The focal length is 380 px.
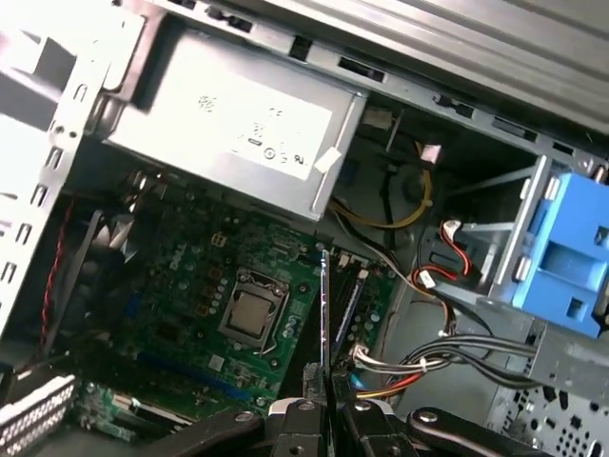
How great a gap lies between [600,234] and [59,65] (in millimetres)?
450

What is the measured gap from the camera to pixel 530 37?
0.675 ft

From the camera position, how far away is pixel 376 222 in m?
0.368

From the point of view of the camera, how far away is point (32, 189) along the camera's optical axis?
0.657 ft

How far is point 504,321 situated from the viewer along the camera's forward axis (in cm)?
30.7

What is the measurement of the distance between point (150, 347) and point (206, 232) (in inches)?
4.74

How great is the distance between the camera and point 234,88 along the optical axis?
0.216 meters

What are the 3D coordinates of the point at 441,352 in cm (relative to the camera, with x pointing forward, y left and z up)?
(30.1, -11.1, -9.6)

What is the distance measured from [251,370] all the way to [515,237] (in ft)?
0.841

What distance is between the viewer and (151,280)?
356 mm

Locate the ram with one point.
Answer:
(324,314)

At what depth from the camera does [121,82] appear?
0.204 m

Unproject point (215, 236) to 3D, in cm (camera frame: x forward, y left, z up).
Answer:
(34.8, 8.1, -0.3)

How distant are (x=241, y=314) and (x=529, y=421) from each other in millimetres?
276

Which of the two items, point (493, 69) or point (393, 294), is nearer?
point (493, 69)

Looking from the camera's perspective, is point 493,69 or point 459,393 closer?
point 493,69

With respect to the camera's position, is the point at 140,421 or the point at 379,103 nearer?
the point at 379,103

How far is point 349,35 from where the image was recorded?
202 millimetres
